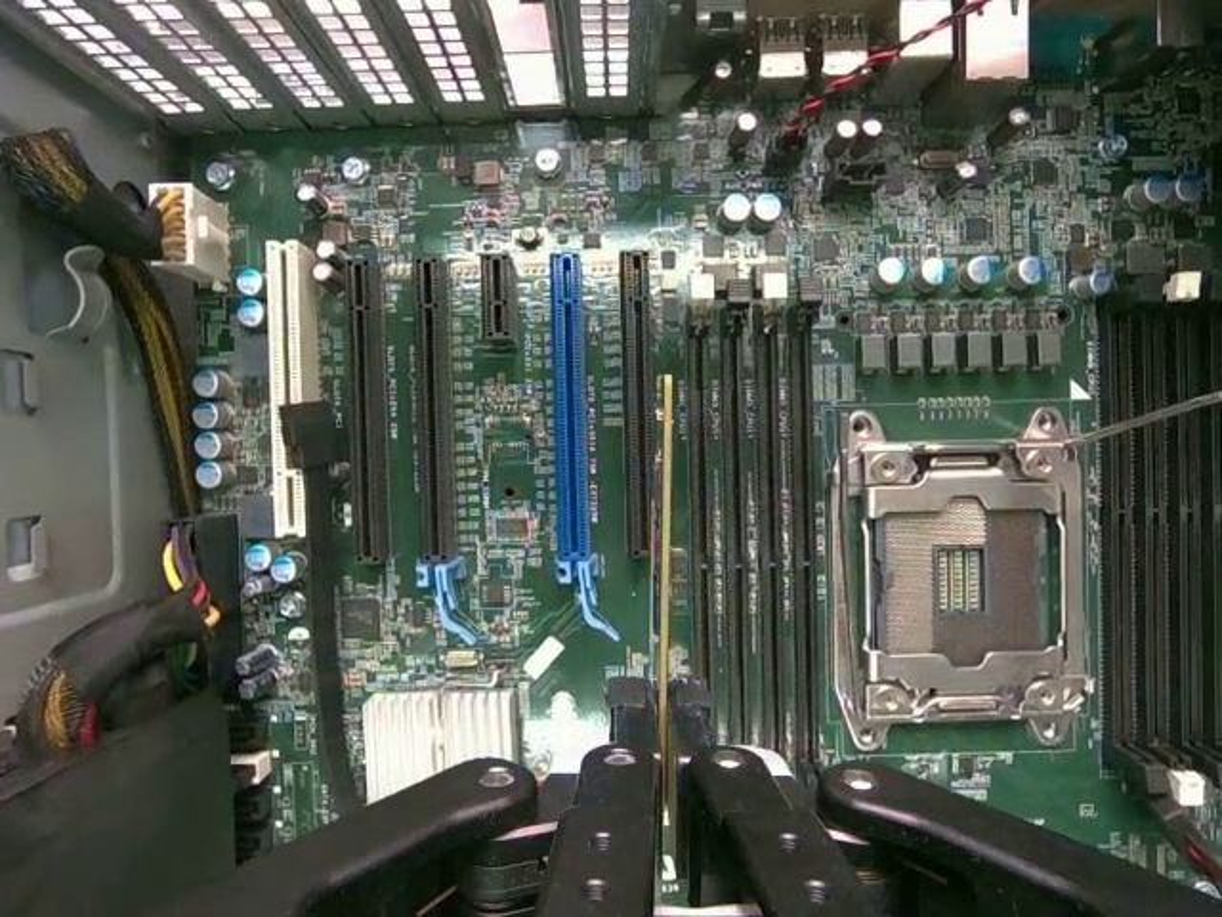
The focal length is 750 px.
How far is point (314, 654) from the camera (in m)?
0.22
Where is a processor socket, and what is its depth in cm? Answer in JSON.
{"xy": [957, 535], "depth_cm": 22.5}
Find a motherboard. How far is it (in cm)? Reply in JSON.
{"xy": [860, 329], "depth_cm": 22.6}
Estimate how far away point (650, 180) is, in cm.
22.7
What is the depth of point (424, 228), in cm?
22.8
